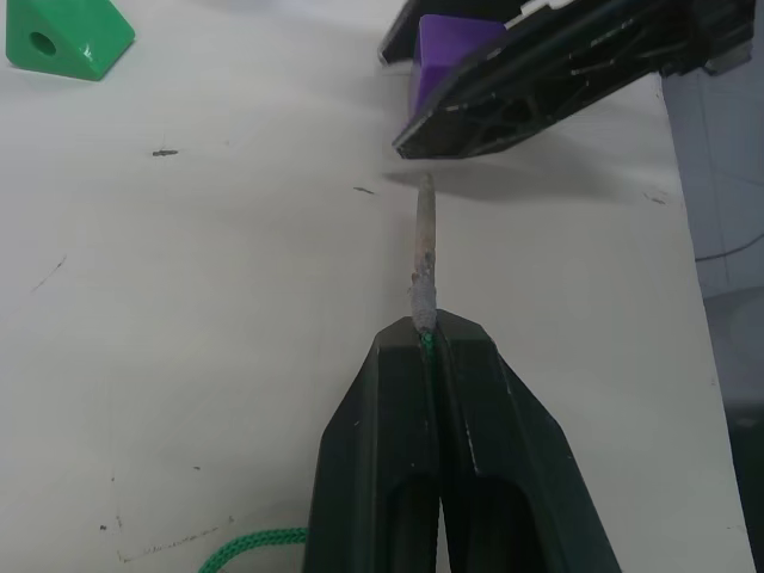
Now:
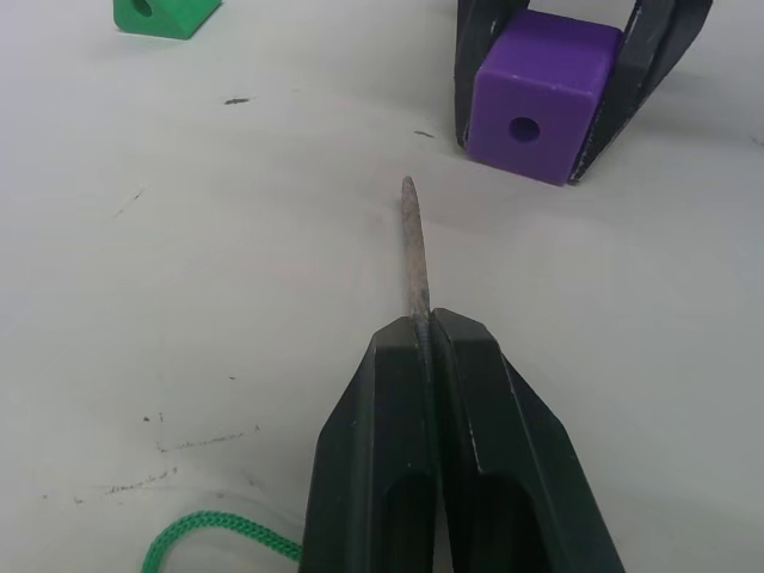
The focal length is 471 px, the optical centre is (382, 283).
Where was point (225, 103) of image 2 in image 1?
[151, 154]
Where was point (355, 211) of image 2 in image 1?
[306, 272]
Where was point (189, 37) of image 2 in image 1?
[100, 78]
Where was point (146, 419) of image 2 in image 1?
[102, 528]
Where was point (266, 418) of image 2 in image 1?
[239, 507]
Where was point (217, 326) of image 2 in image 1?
[172, 410]
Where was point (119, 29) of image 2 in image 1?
[14, 66]
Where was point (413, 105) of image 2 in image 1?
[351, 157]
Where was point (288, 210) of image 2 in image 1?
[235, 274]
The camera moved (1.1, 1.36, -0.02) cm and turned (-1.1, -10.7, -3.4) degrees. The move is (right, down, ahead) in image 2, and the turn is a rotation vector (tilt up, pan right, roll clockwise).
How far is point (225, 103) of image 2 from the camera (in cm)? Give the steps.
In image 1: (151, 154)
Lens distortion: small
Corrected for the turn = (151, 154) rotated by (1.1, 10.7, 3.4) degrees = (259, 143)
Shift in y = 143 - 103 = 40 px
Pixels from centre = 143 - 283 = -140 px
Depth = (focal length * move down - pixels from centre * move ahead) / shift = (471 * 1.36 - (-140) * (-0.02)) / 40 = (640.56 - 2.8) / 40 = 637.76 / 40 = 15.9 cm
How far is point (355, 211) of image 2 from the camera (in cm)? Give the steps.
In image 1: (306, 272)
Lens distortion: small
Corrected for the turn = (306, 272) rotated by (1.1, 10.7, 3.4) degrees = (396, 261)
Shift in y = 261 - 211 = 50 px
Pixels from centre = 261 - 283 = -22 px
Depth = (focal length * move down - pixels from centre * move ahead) / shift = (471 * 1.36 - (-22) * (-0.02)) / 50 = (640.56 - 0.44) / 50 = 640.12 / 50 = 12.8 cm
